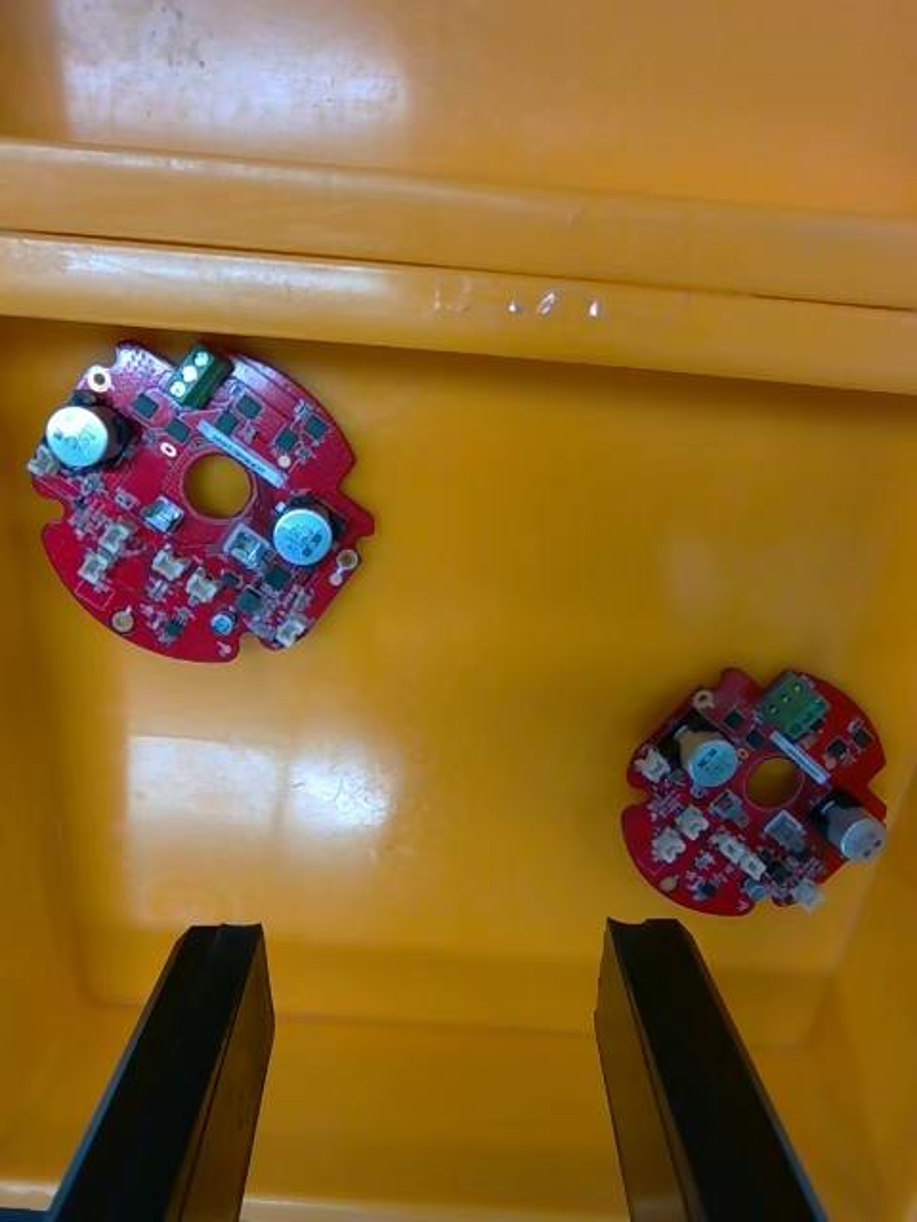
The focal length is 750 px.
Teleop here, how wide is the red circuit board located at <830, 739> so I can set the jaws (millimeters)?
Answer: approximately 90 mm
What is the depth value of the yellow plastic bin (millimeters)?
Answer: approximately 146 mm
